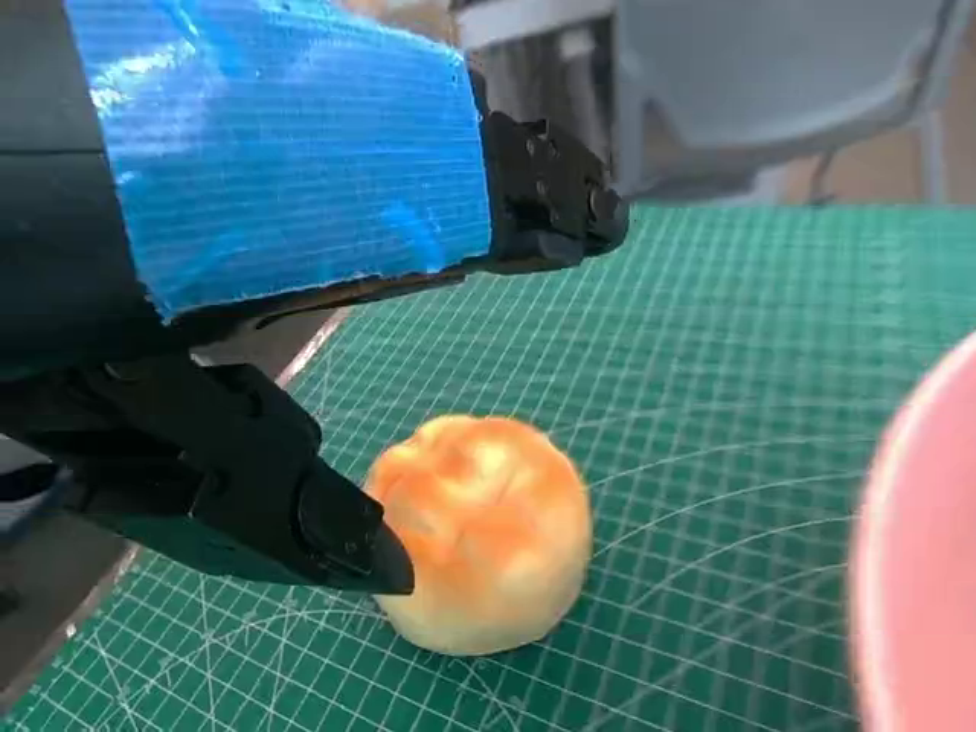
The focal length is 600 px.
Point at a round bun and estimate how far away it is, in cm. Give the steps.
Pixel: (476, 531)
Endpoints: (467, 415), (494, 652)
Size in the image = √((494 - 467)² + (652 - 415)²) = 239 px
True size ≈ 7.0 cm
Depth = focal length · true size / size in the image = 600 · 7.0 / 239 = 17.6 cm
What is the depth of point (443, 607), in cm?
16.3
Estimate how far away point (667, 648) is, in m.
0.17
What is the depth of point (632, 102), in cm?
85.4
